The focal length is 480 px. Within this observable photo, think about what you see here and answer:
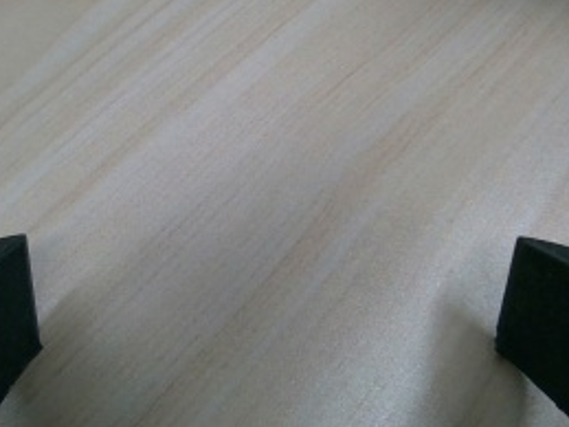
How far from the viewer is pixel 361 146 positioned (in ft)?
0.406

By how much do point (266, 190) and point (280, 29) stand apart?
5.4 centimetres

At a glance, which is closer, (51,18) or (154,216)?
(154,216)

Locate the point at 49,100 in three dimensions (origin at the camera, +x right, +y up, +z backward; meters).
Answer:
(-0.063, 0.030, -0.120)

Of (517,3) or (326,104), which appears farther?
(517,3)

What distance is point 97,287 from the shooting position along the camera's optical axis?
0.099 metres

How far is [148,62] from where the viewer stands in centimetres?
13.0

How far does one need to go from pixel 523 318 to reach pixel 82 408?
0.082 meters

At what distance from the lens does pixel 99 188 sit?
0.362ft

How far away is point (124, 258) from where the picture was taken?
0.103 m

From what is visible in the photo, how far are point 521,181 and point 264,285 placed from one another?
2.71 inches

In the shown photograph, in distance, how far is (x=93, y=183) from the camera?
4.35 inches

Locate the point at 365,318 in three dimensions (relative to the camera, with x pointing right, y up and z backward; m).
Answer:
(0.017, -0.022, -0.103)

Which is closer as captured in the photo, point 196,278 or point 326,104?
point 196,278

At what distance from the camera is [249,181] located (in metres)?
0.116

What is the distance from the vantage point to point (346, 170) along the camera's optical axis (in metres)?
0.120

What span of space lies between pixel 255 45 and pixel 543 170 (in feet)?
0.267
